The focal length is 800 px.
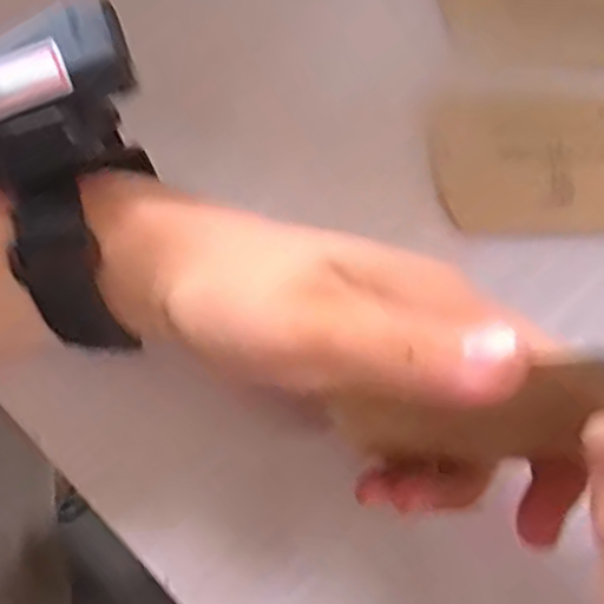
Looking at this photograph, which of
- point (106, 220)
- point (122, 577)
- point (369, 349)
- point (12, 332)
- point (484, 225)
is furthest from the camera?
point (122, 577)

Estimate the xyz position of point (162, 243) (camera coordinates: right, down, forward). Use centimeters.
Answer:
(-4.3, -1.8, 24.4)

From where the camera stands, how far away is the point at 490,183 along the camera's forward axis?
329mm

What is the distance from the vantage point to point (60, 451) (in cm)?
29.1

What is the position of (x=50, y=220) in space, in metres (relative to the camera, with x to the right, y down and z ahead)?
(-0.078, -0.025, 0.244)

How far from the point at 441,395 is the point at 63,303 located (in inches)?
5.01

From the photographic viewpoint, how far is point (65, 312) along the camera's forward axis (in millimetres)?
259

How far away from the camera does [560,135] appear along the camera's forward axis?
336mm

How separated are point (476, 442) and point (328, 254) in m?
0.08

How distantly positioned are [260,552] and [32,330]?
0.377 ft

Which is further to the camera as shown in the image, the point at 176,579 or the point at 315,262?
the point at 176,579

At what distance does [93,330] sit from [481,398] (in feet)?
0.44

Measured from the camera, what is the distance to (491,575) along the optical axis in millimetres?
296

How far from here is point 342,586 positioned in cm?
29.4

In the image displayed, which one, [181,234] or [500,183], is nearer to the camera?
[181,234]

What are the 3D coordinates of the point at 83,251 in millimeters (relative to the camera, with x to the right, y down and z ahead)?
(-68, -16, 247)

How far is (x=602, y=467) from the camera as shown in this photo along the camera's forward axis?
8.01 inches

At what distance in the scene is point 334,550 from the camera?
29.7 centimetres

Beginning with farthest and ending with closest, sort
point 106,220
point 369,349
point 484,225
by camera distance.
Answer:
1. point 484,225
2. point 106,220
3. point 369,349

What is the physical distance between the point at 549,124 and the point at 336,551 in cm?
19.1

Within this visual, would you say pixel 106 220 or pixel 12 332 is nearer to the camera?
pixel 106 220

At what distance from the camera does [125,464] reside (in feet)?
0.97

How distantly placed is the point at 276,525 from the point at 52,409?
93mm
